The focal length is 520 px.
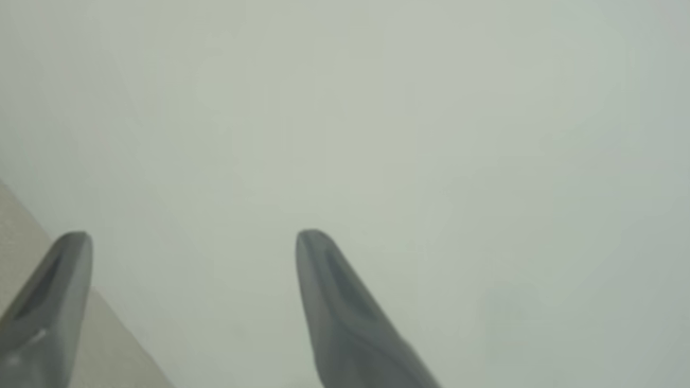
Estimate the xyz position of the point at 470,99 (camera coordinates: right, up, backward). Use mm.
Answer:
(152, 120, -724)

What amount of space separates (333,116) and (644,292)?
735mm

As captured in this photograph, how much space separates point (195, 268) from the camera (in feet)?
2.31

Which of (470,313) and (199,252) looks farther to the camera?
(470,313)

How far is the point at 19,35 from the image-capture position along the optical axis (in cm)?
47.8

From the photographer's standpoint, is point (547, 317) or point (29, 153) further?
point (547, 317)

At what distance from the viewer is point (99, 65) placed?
524 mm

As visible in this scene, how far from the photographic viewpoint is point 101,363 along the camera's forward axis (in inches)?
15.85

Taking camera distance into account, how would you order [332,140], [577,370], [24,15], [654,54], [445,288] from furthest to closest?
[577,370], [445,288], [654,54], [332,140], [24,15]

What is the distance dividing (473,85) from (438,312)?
0.39 metres

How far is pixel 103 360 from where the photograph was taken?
409mm

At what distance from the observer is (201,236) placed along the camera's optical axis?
2.241 feet

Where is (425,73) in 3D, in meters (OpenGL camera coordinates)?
(0.093, 0.146, -0.682)

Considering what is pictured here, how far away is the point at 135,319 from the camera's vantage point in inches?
28.13

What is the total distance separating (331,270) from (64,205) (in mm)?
601

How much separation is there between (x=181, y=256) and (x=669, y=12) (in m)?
0.70

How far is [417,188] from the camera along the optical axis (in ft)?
2.52

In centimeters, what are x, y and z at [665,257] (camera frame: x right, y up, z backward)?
(53.9, -11.1, -103.8)

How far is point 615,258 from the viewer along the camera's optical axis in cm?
99.0

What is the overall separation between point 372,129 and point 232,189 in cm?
19.3

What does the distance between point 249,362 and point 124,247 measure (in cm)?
31.4

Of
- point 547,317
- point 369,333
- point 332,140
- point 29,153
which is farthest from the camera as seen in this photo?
point 547,317

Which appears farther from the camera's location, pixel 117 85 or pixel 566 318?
pixel 566 318
